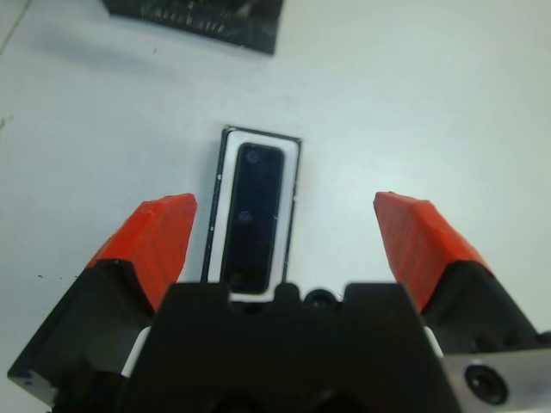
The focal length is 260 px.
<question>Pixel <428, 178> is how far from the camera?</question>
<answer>About 18.9 cm</answer>
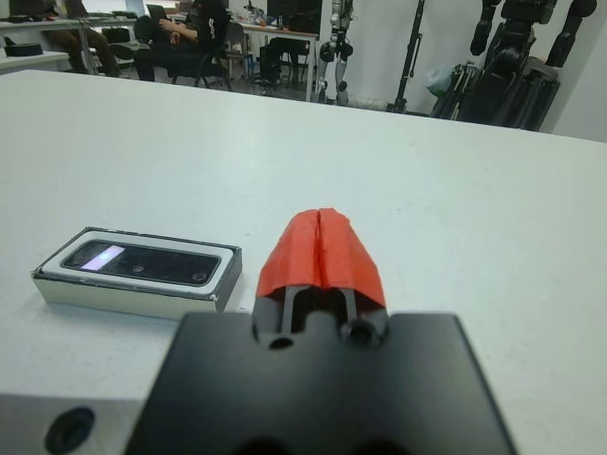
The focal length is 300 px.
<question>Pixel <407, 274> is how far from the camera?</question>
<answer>About 21.6 cm</answer>
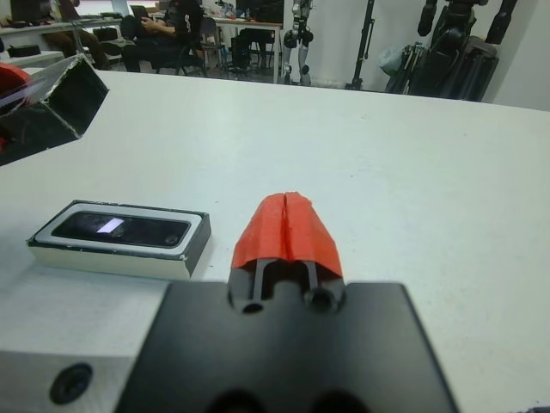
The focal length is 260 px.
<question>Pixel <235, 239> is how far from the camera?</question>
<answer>About 19.8 cm</answer>
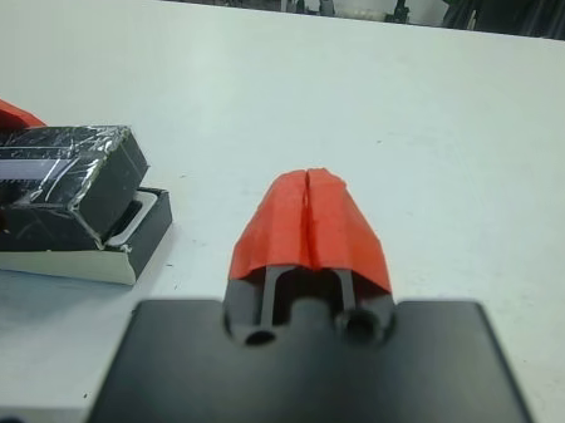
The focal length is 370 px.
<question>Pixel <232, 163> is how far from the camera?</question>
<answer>About 25.6 cm</answer>
